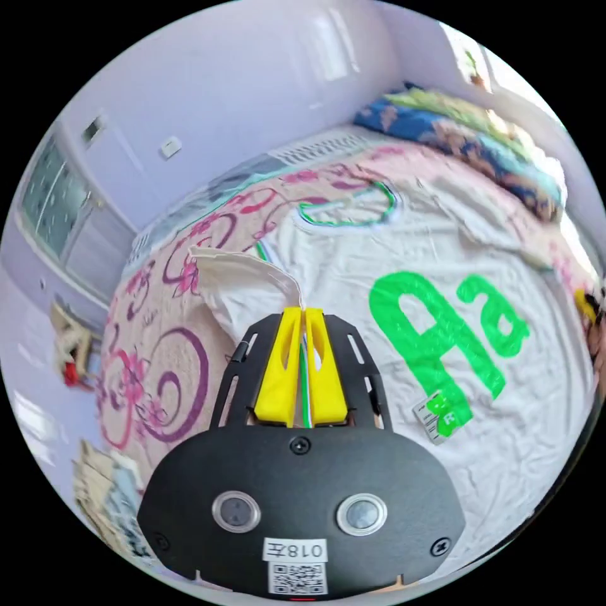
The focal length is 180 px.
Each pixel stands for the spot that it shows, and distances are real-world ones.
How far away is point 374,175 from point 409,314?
14.01 inches

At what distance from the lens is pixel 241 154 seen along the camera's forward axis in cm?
74.6

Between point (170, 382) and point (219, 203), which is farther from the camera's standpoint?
point (219, 203)

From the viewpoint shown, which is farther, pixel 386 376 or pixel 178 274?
pixel 178 274

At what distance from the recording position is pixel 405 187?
28.0 centimetres

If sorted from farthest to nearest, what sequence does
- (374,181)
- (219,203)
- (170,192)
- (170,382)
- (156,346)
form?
(170,192) > (219,203) > (374,181) > (156,346) > (170,382)

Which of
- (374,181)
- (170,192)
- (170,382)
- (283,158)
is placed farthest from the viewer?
(170,192)

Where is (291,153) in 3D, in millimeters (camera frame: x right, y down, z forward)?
(-63, -717, 635)

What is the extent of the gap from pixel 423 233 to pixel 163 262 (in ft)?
2.120

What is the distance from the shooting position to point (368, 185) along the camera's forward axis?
32.4cm

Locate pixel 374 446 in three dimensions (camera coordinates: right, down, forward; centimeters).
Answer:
(2.2, 4.4, 4.4)

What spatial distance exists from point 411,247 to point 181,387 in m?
0.406

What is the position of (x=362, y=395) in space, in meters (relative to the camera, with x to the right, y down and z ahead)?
(0.024, 0.036, 0.066)

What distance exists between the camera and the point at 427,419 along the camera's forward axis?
12.6 cm

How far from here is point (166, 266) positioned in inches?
15.77

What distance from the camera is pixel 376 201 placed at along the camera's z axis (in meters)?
0.290

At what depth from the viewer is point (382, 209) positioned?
0.901 ft

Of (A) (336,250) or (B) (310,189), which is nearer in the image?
(A) (336,250)

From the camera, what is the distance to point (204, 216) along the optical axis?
1.628ft

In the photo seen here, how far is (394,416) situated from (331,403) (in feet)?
0.409

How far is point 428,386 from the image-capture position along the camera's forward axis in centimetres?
14.1

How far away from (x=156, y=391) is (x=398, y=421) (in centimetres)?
36.5

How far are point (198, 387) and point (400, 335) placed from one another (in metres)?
0.271
